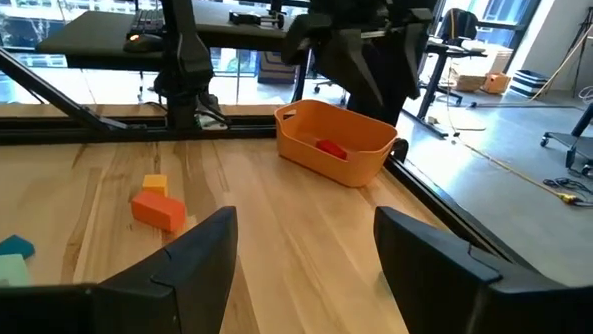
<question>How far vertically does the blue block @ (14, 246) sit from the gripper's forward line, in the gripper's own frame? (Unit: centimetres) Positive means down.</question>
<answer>+14.5</answer>
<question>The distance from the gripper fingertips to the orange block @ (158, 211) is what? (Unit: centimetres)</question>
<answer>33.1</answer>
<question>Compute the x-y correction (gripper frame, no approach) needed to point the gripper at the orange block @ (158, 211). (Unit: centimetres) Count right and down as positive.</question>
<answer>[-15.9, +13.8]</answer>
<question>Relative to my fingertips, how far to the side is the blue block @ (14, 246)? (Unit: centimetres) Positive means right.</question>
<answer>-29.0</answer>
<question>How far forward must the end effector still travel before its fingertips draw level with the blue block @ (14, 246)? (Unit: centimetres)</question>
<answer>19.1</answer>
